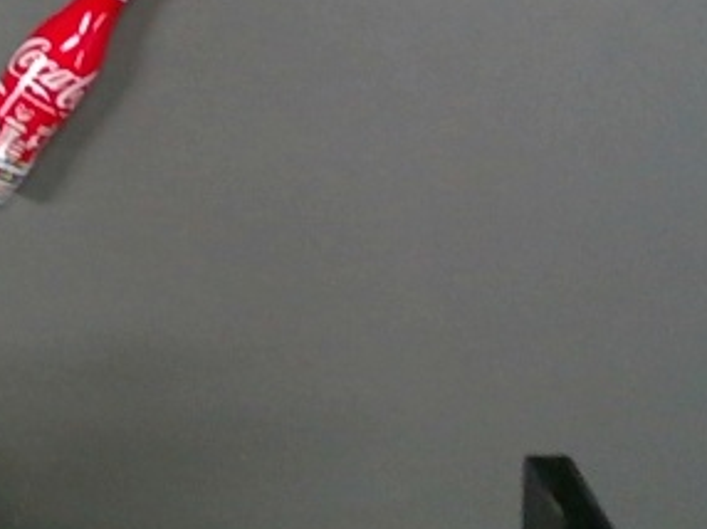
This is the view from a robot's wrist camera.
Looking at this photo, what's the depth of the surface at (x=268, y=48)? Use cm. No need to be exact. Around 66 centimeters.
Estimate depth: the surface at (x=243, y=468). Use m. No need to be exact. Roughly 0.74 meters.
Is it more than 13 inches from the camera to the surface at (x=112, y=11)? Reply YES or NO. YES
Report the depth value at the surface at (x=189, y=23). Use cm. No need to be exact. It's 65 centimeters away.
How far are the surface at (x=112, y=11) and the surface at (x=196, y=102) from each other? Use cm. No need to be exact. The distance is about 9 centimeters.
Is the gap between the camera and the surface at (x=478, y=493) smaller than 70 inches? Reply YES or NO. YES
